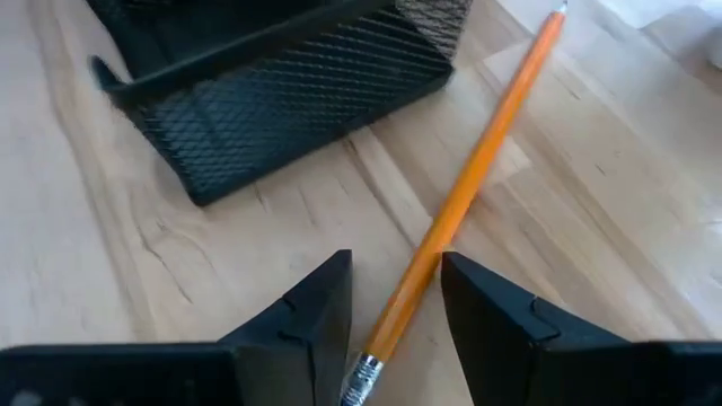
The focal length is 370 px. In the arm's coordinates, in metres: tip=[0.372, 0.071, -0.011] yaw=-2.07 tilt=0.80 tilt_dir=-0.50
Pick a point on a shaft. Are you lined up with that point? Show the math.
Shaft: pixel (423, 276)
Where the gripper would land if lowered straight down: (401, 267)
Error right in the picture ≈ 0.006 m
Error up in the picture ≈ -0.003 m
Picture right, in the arm's axes = (cos(yaw), sin(yaw)) = (cos(-2.07), sin(-2.07)) = (-0.479, -0.878)
Picture up, in the arm's axes = (-sin(yaw), cos(yaw)) = (0.878, -0.479)
Move = error right × picture right + error up × picture up = 0.006 × (-0.479, -0.878) + (-0.003) × (0.878, -0.479) = (-0.006, -0.004) m
Goal = tip + move = (0.372, 0.071) + (-0.006, -0.004) = (0.366, 0.067) m
Length of the move = √((-0.006)² + (-0.004)²) = 0.007 m
Lined up (within 0.02 m)? 0.007 < 0.02, so yes
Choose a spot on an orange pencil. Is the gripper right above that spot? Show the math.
Orange pencil: pixel (474, 182)
Where the gripper would land if lowered straight down: (401, 267)
Error right in the picture ≈ 0.025 m
Error up in the picture ≈ 0.028 m
Picture right, in the arm's axes = (cos(yaw), sin(yaw)) = (cos(-2.07), sin(-2.07)) = (-0.479, -0.878)
Picture up, in the arm's axes = (-sin(yaw), cos(yaw)) = (0.878, -0.479)
Move = error right × picture right + error up × picture up = 0.025 × (-0.479, -0.878) + 0.028 × (0.878, -0.479) = (0.013, -0.035) m
Goal = tip + move = (0.372, 0.071) + (0.013, -0.035) = (0.385, 0.036) m
Length of the move = √(0.013² + (-0.035)²) = 0.037 m
Lined up (within 0.02 m)? 0.037 ≥ 0.02, so no
